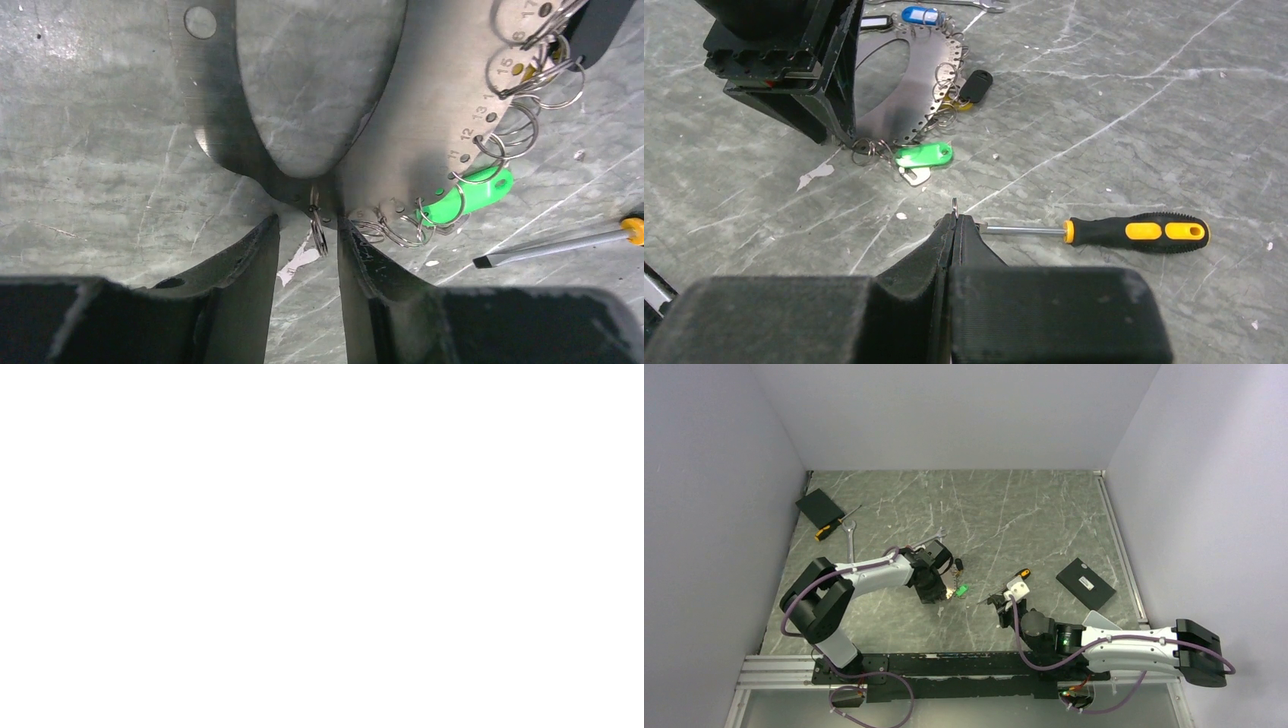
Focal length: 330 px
Tell me the sideways offset of the green key at (470, 194) relative to the end effector. (Unit: cm)
=> 8 centimetres right
